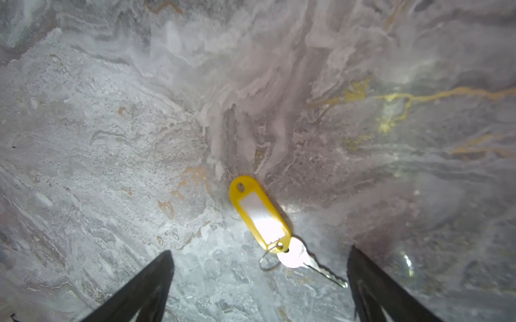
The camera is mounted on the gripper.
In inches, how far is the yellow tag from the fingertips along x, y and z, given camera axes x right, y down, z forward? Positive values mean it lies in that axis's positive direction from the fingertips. (0.2, -0.5, 0.6)
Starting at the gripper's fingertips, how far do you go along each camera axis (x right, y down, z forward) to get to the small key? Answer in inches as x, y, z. (0.9, 0.3, 0.6)
